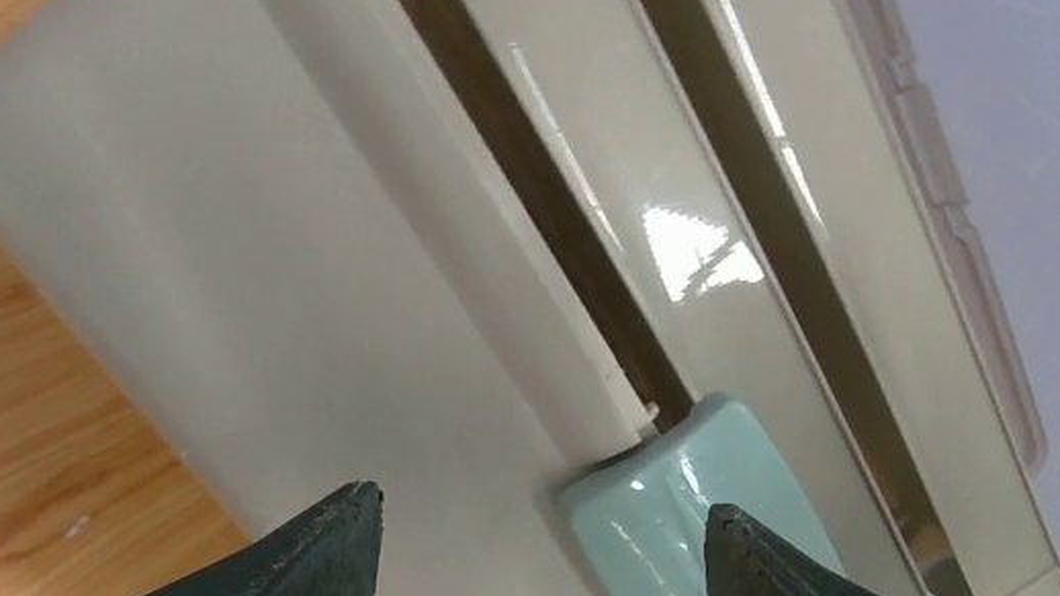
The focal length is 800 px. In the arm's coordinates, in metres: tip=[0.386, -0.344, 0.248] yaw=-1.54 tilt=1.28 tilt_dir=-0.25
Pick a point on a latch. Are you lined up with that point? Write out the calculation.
Latch: pixel (686, 558)
Spot straight below the gripper: (140, 572)
Gap right in the picture: about 0.063 m
Gap up in the picture: about -0.002 m
Picture right, in the arm's axes = (cos(yaw), sin(yaw)) = (cos(-1.54), sin(-1.54)) = (0.031, -1.000)
Picture up, in the arm's axes = (-sin(yaw), cos(yaw)) = (1.000, 0.031)
Move = gap right * picture right + gap up * picture up = 0.063 * (0.031, -1.000) + (-0.002) * (1.000, 0.031) = (0.000, -0.063) m
Target = tip + move = (0.386, -0.344) + (0.000, -0.063) = (0.386, -0.407) m
Distance to move = sqrt(0.000^2 + (-0.063)^2) = 0.063 m
Lined up (within 0.02 m)? 0.063 >= 0.02, so no
